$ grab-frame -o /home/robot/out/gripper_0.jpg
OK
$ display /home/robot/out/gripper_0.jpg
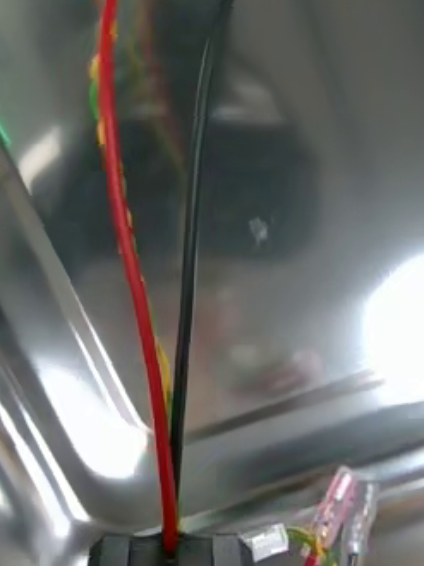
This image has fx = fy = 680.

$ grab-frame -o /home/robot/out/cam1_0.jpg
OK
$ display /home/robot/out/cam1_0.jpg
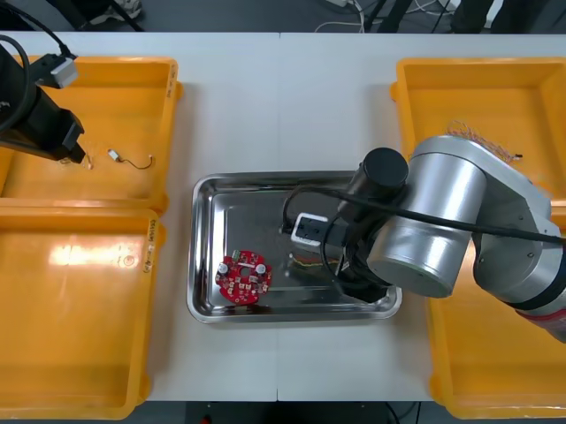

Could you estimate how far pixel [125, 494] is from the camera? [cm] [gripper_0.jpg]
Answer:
20
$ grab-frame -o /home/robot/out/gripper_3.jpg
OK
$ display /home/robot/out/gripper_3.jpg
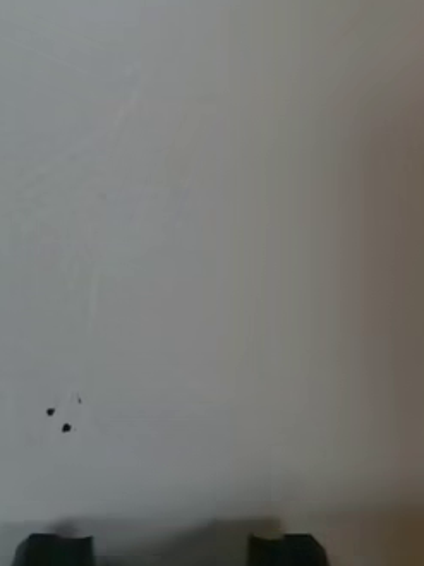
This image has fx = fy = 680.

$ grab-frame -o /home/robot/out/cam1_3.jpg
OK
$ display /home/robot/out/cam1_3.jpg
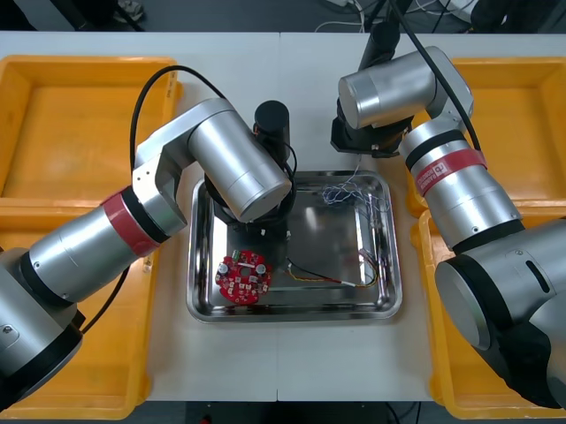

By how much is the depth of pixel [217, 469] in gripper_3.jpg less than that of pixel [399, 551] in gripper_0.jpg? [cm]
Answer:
8
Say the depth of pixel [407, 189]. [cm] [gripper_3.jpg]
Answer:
10
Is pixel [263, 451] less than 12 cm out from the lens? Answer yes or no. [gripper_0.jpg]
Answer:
No
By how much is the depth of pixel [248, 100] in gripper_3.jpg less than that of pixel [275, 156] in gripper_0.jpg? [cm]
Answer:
7
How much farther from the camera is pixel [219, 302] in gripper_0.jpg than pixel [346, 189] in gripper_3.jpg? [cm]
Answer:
8
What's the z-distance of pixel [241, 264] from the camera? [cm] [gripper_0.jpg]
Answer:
17
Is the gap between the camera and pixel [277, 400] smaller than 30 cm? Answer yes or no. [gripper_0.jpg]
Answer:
Yes
